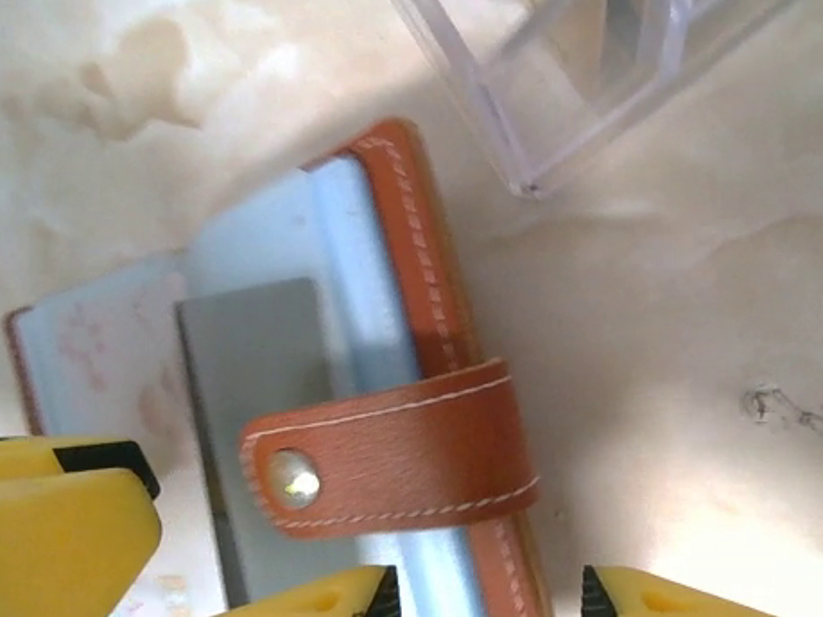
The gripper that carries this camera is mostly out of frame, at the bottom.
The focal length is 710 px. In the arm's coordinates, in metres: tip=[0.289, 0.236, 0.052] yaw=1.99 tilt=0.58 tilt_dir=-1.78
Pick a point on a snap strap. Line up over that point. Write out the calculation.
Snap strap: pixel (400, 470)
Where the gripper would land: (600, 499)
Error right in the picture ≈ -0.018 m
Error up in the picture ≈ 0.014 m
Picture right, in the arm's axes = (cos(yaw), sin(yaw)) = (cos(1.99), sin(1.99)) = (-0.407, 0.913)
Picture up, in the arm's axes = (-sin(yaw), cos(yaw)) = (-0.913, -0.407)
Move = error right * picture right + error up * picture up = -0.018 * (-0.407, 0.913) + 0.014 * (-0.913, -0.407) = (-0.005, -0.022) m
Target = tip + move = (0.289, 0.236) + (-0.005, -0.022) = (0.284, 0.214) m
Length of the move = sqrt((-0.005)^2 + (-0.022)^2) = 0.023 m
Lined up already (within 0.02 m)? 0.023 >= 0.02, so no
